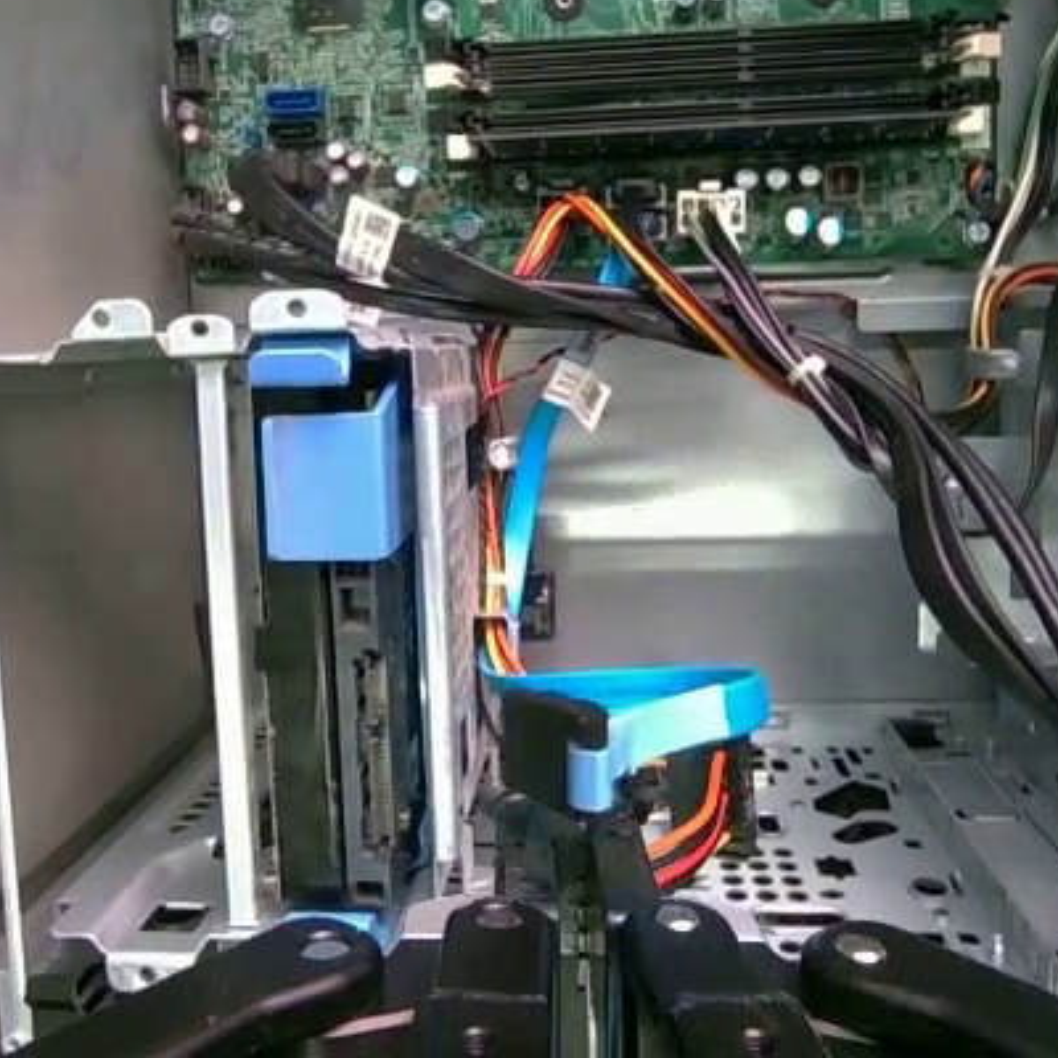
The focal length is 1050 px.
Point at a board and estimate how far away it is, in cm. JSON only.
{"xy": [289, 6], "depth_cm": 31.7}
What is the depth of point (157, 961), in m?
0.20
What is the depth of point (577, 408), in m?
0.28
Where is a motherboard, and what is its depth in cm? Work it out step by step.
Position in the image: (480, 1)
Endpoints: (178, 29), (995, 29)
Apparent span = 995 - 178 = 817 px
Real span ≈ 24.0 cm
Depth = focal length · real span / apparent span = 1050 · 24.0 / 817 = 30.8 cm
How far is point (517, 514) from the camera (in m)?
0.28
